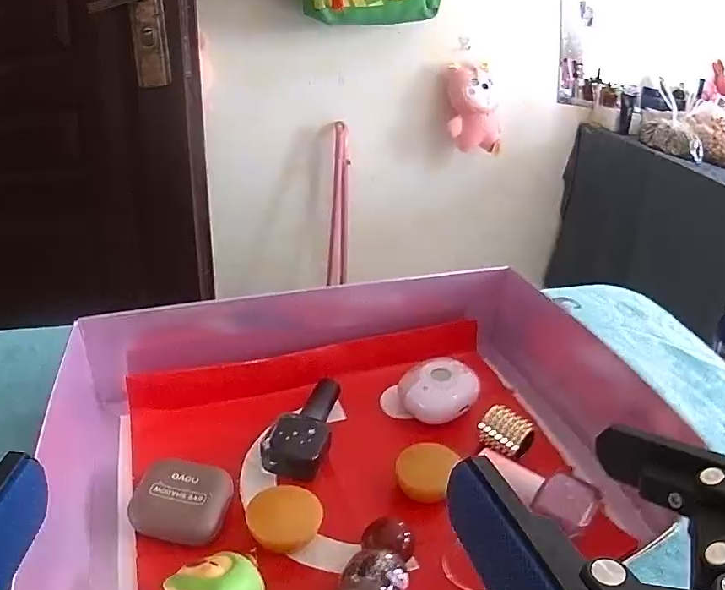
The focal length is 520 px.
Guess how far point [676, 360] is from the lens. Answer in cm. 40.7 cm from the camera.
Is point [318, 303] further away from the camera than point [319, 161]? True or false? false
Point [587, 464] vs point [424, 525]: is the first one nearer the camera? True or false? false
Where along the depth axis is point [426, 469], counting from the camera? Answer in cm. Estimated at 26.9 cm.
